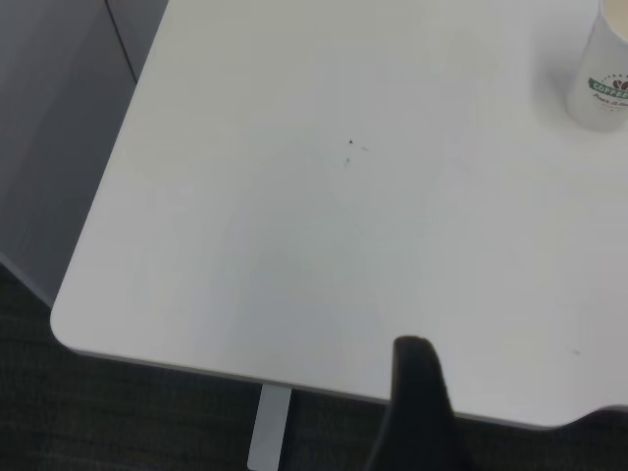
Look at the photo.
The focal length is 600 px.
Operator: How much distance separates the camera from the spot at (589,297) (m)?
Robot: Its depth is about 0.500 m.
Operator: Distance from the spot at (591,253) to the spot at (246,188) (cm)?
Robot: It's about 30.6 cm.
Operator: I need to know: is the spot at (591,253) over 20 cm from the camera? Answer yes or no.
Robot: Yes.
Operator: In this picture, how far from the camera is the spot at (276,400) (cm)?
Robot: The camera is 120.4 cm from the spot at (276,400).
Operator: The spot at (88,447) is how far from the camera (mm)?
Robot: Depth: 1192 mm.
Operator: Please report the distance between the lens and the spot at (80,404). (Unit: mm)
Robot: Somewhere near 1229 mm.
